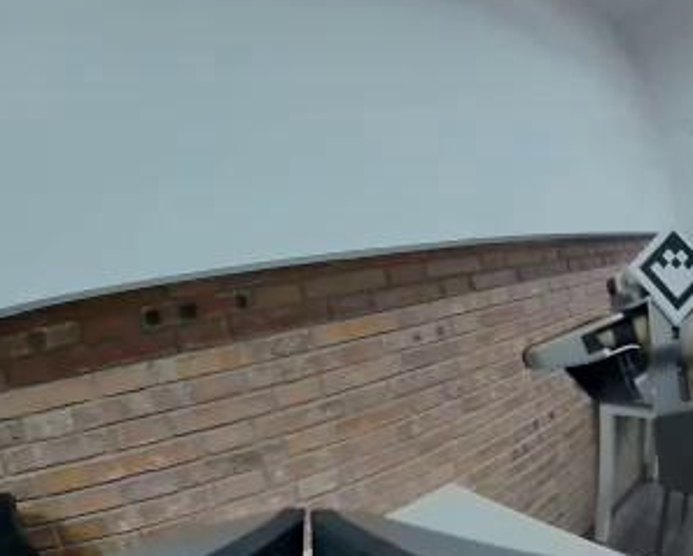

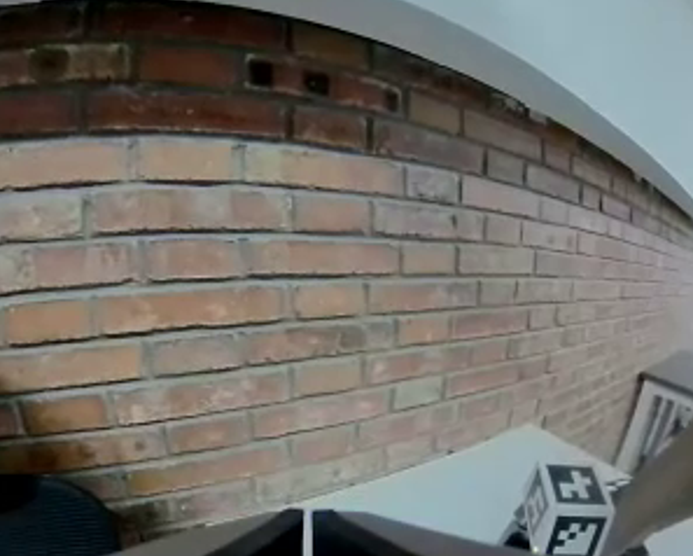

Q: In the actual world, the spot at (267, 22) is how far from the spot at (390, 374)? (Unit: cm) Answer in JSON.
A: {"answer_cm": 54.4}
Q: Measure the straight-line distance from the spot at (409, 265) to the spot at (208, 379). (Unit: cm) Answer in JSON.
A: {"answer_cm": 34.7}
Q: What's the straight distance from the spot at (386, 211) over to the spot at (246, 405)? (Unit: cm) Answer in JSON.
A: {"answer_cm": 34.6}
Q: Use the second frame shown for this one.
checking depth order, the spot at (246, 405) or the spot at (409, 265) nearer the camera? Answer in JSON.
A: {"answer": "spot at (246, 405)"}
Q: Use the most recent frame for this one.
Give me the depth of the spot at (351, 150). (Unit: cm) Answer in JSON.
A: {"answer_cm": 49.4}
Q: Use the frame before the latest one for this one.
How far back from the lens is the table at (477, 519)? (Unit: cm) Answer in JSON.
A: {"answer_cm": 74.7}
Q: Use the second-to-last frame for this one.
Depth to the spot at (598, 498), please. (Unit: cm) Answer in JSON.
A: {"answer_cm": 133.9}
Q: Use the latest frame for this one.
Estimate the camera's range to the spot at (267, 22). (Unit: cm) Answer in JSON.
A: {"answer_cm": 41.4}
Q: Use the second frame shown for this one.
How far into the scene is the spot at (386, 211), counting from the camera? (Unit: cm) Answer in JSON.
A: {"answer_cm": 53.3}
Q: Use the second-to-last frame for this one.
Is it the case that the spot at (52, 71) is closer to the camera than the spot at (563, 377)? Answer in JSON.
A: {"answer": true}
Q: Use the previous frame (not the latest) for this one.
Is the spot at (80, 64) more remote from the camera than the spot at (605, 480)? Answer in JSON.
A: {"answer": false}
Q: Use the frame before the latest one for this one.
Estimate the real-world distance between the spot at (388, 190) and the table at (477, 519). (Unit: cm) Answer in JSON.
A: {"answer_cm": 83.1}
